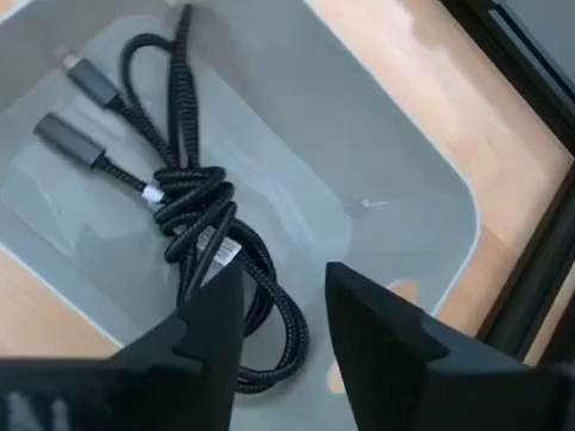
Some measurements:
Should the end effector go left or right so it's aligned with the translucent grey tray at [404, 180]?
right
